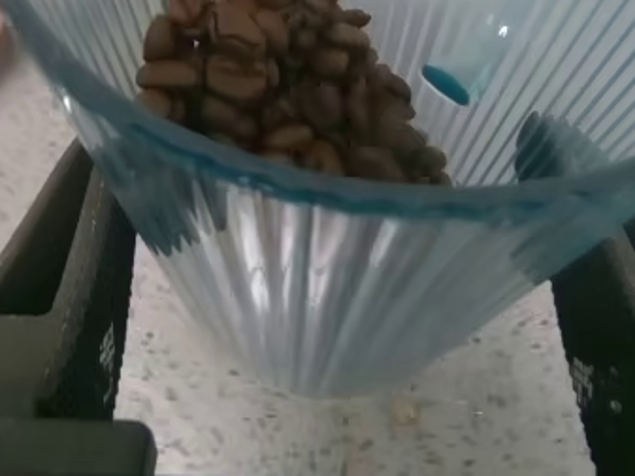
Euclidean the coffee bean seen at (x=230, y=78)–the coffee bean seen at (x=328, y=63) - 1.9 centimetres.
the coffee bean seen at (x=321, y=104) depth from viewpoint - 11.4 centimetres.
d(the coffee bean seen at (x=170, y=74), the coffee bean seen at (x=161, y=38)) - 0.8 centimetres.
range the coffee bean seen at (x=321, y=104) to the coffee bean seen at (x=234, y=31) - 2.1 centimetres.
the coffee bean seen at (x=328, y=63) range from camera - 11.7 centimetres.
